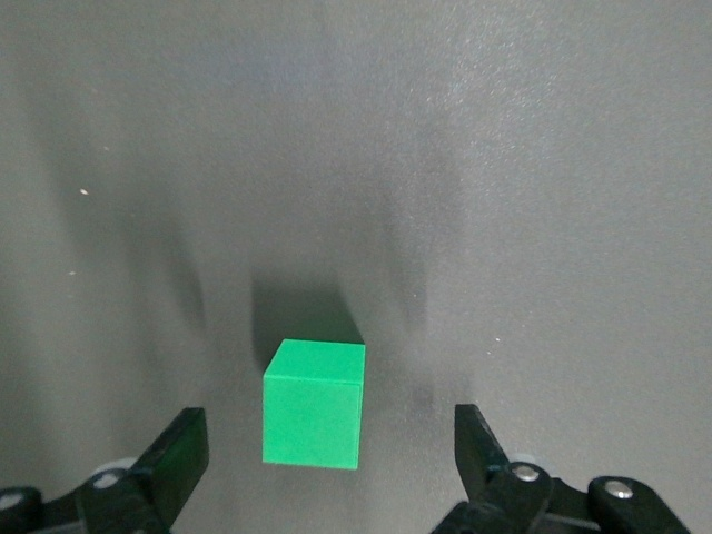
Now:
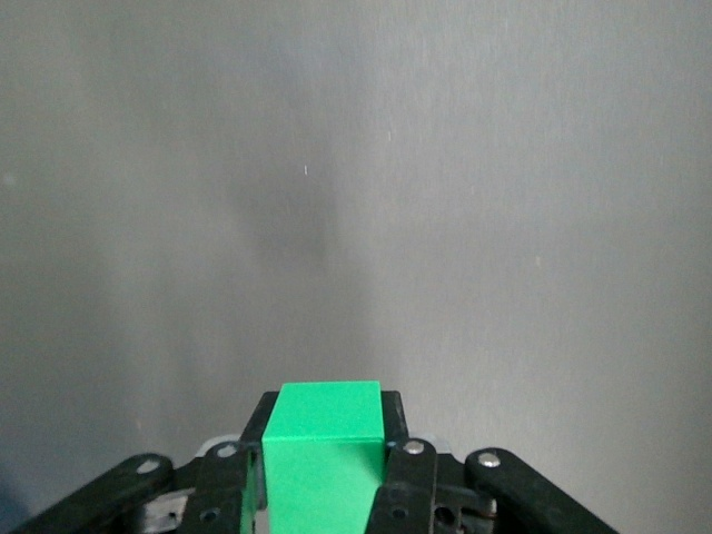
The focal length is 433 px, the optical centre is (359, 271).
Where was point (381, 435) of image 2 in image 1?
moved
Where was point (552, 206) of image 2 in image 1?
out of view
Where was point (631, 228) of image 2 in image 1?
out of view
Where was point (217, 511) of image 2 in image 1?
on the gripper
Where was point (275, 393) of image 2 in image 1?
on the gripper
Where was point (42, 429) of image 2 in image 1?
out of view
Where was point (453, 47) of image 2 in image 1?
[616, 418]
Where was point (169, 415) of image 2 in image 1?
out of view
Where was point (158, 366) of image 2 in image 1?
out of view
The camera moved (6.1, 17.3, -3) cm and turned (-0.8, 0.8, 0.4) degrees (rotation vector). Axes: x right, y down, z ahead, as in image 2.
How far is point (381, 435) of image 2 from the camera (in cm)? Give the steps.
Match in image 1: it moved, so can't triangulate
Estimated depth ~ 12.1 cm
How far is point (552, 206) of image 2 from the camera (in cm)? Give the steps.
Match in image 1: out of view, so can't triangulate
Estimated depth ~ 23.2 cm
